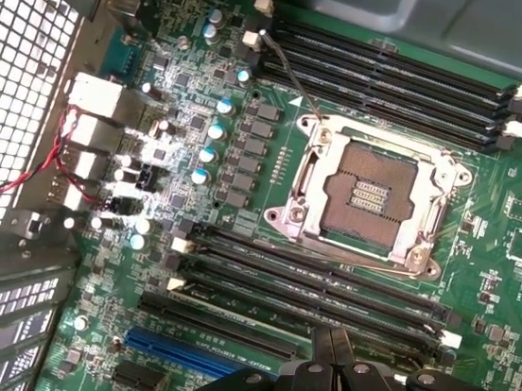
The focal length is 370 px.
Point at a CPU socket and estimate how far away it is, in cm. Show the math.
Position in the image: (366, 203)
Opposite edges: (296, 174), (441, 222)
Size in pixels = sqrt((441 - 296)**2 + (222 - 174)**2) = 153 px
True size ~ 8.4 cm
Depth = focal length * true size / size in pixels = 370 * 8.4 / 153 = 20.3 cm
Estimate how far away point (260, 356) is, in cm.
20.6
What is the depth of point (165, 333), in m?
0.21
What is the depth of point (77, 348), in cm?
21.0
